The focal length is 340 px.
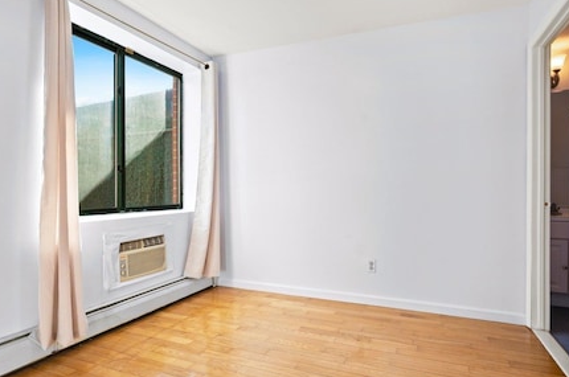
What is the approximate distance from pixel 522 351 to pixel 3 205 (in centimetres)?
330

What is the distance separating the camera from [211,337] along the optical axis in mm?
2444

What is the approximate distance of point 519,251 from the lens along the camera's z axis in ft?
8.54

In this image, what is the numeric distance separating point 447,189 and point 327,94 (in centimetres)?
139

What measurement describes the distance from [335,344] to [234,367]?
2.32 feet

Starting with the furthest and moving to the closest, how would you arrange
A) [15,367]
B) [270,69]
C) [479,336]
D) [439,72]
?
[270,69] > [439,72] > [479,336] > [15,367]

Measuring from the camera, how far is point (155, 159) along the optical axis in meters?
3.48

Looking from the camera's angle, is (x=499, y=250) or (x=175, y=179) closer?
(x=499, y=250)

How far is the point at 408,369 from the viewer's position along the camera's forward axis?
197cm

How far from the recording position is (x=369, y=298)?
10.1 feet

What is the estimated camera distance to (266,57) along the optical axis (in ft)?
11.4

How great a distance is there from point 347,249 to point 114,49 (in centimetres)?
273

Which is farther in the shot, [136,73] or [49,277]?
[136,73]

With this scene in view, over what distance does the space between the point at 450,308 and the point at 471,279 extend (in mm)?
302

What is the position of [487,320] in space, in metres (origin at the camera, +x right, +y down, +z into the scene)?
(1.63, 1.06, 2.67)

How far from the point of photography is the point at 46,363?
6.92 feet

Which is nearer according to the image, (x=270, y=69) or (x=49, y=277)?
(x=49, y=277)

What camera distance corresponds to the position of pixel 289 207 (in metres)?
3.41

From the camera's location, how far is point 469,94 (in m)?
2.73

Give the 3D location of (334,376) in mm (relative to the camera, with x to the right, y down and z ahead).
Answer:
(287, 1073, 1917)

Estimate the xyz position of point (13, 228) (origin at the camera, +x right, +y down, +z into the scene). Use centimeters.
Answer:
(-157, 23, 198)

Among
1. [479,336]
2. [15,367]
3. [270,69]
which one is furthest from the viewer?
[270,69]

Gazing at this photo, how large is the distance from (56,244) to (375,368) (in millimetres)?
2082
